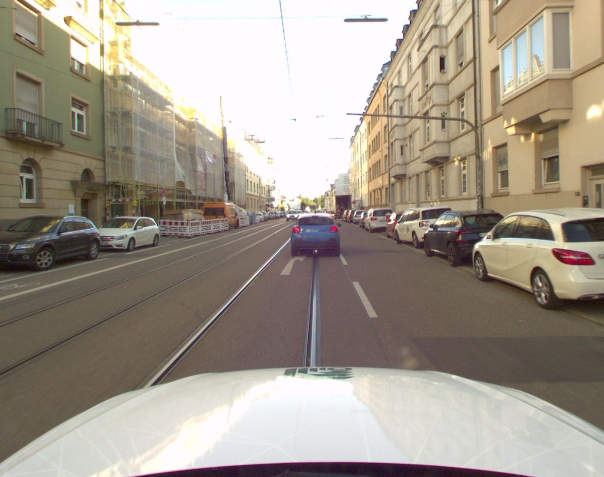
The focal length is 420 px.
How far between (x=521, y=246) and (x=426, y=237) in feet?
24.1

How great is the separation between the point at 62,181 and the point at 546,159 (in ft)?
68.8

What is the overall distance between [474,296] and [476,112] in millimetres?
14334

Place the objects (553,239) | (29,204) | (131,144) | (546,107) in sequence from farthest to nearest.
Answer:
(131,144) > (29,204) > (546,107) > (553,239)

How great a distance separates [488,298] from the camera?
7355 mm

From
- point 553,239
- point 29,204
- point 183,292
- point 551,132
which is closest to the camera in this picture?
point 553,239

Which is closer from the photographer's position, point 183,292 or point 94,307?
point 94,307

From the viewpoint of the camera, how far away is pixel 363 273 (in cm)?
1041

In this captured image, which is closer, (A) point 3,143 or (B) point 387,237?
(A) point 3,143

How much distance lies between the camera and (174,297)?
784 cm

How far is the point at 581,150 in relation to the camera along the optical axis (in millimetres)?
11607

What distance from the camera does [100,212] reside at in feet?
77.8

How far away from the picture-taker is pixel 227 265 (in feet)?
40.8

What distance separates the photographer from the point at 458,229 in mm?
11272

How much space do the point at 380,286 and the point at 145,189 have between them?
2082 centimetres

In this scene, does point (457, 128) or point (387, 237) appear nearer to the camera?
point (457, 128)

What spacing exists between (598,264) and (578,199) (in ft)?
23.4

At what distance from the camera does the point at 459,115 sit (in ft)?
71.1

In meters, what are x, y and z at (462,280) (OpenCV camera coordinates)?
(3.60, 0.91, 9.24)

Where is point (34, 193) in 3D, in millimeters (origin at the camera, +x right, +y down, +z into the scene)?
(-11893, -2048, 18833)

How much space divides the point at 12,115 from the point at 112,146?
6968mm

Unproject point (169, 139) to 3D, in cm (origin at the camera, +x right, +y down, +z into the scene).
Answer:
(-938, -704, 2945)

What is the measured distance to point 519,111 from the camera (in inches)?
539
